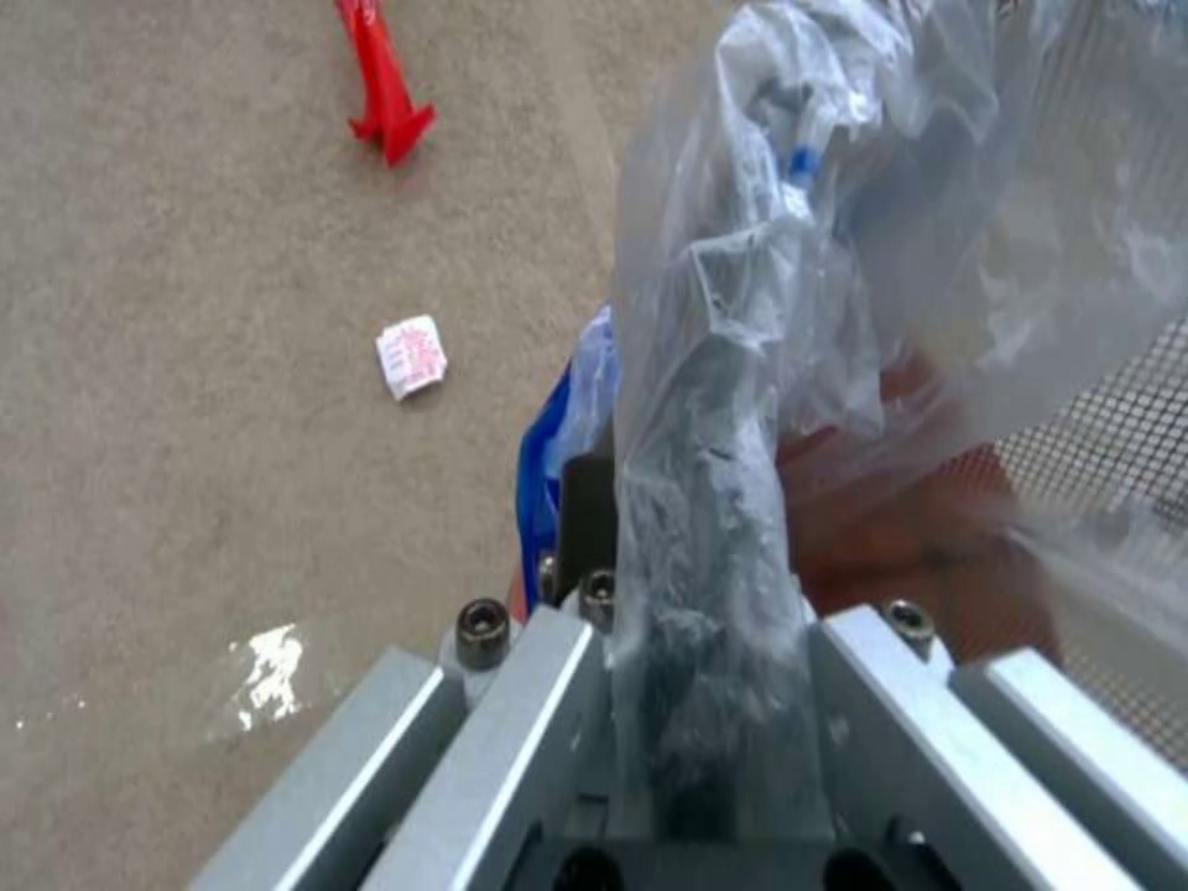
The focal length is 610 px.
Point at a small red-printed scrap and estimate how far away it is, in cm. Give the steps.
Position in the image: (410, 355)
Endpoints: (380, 367), (443, 347)
Span in pixels = sqrt((443 - 380)^2 + (367 - 347)^2) = 66 px
Physical span ≈ 4.8 cm
Depth = focal length * physical span / span in pixels = 610 * 4.8 / 66 = 44.4 cm
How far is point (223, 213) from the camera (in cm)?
47.0
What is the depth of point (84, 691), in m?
0.355
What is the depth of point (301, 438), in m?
0.432
